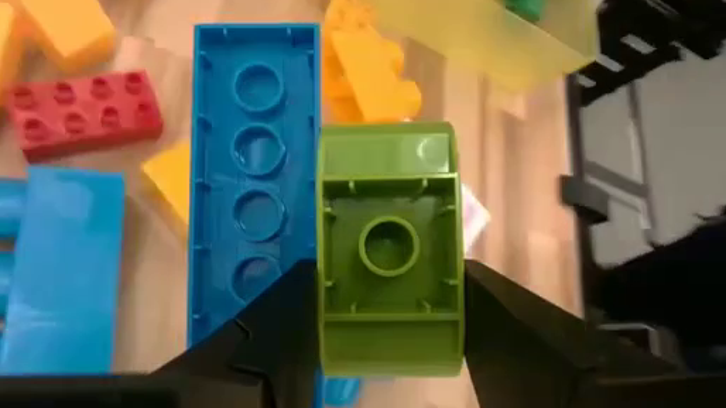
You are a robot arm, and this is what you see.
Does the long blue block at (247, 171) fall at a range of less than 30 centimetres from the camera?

Yes.

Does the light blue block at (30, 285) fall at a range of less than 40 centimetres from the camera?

Yes.

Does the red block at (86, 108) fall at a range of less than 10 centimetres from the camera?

No.

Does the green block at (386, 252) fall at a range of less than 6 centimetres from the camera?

No.

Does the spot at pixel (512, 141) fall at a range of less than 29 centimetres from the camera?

No.

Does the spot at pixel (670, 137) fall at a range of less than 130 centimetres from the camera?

No.

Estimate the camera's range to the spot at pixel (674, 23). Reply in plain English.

Somewhere near 57.5 centimetres.

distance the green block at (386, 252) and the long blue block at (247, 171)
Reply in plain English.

4.8 centimetres

